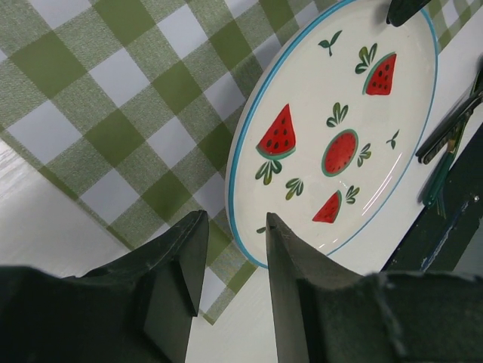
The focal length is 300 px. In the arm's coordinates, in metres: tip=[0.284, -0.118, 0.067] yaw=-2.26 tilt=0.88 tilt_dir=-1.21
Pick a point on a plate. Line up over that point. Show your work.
Plate: at (339, 136)
Spot straight below the gripper: (192, 195)
Gap right in the picture ≈ 0.107 m
Gap up in the picture ≈ 0.040 m
Picture right, in the arm's axes = (cos(yaw), sin(yaw)) = (cos(-2.26), sin(-2.26)) = (-0.636, -0.772)
Picture up, in the arm's axes = (-sin(yaw), cos(yaw)) = (0.772, -0.636)
Move = gap right · picture right + gap up · picture up = 0.107 · (-0.636, -0.772) + 0.040 · (0.772, -0.636) = (-0.037, -0.108) m
Goal = tip + move = (0.284, -0.118) + (-0.037, -0.108) = (0.247, -0.226) m
Distance to move = √((-0.037)² + (-0.108)²) = 0.114 m
Lined up to begin with (within 0.02 m)? 0.114 ≥ 0.02, so no
